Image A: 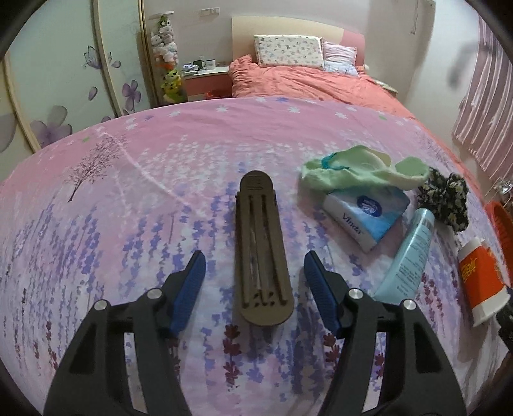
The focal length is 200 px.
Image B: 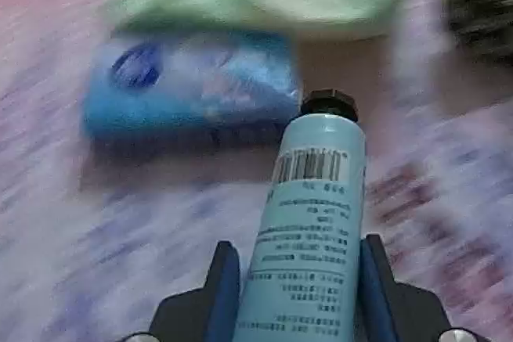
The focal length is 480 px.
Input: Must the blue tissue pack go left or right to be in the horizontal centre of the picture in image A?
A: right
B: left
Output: B
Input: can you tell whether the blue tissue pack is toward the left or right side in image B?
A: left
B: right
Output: A
